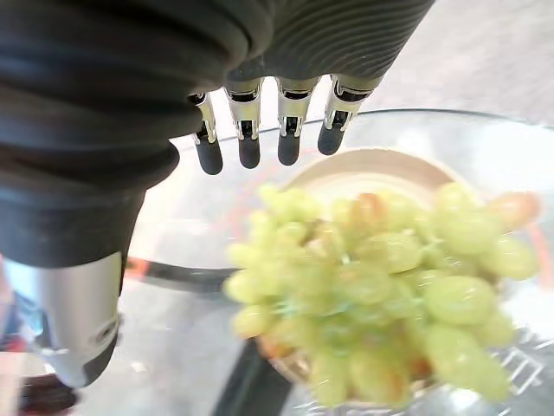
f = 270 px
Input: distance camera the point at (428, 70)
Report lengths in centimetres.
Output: 71.2 centimetres, roughly.
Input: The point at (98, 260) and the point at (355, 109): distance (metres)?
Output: Straight line: 0.129 metres.
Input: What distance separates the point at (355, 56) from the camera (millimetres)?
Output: Somewhere near 90 millimetres.
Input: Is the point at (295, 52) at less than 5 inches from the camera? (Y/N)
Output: Y.
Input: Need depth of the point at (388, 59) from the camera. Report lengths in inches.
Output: It's about 3.7 inches away.
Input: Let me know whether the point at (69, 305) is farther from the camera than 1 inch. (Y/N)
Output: Y.
